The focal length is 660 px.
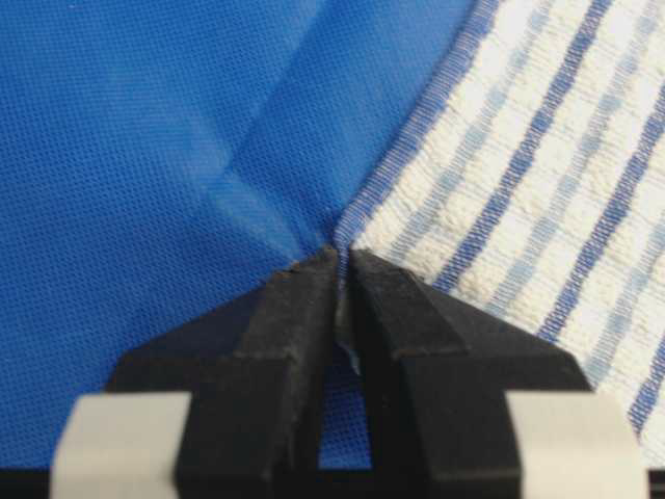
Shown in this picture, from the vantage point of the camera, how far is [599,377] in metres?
0.173

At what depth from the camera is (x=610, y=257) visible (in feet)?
0.579

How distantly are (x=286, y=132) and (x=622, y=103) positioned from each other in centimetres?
9.0

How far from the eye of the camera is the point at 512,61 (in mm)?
173

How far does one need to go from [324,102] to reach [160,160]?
0.042 meters

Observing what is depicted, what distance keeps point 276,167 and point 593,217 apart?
0.287 ft

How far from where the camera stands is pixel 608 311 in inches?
6.90

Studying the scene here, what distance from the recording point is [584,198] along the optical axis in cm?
17.9

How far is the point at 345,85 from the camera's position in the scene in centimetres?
16.4

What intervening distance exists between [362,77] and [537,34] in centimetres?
5.0

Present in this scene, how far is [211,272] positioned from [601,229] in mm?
104

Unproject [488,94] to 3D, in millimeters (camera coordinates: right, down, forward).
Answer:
(45, -40, 175)

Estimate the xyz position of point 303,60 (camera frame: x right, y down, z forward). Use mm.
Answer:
(-4, -46, 166)

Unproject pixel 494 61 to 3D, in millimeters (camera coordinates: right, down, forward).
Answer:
(45, -48, 171)

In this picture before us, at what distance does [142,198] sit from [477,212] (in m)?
0.086

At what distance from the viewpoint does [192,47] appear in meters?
0.163

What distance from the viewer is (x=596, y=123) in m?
0.177

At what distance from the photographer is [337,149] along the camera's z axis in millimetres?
160
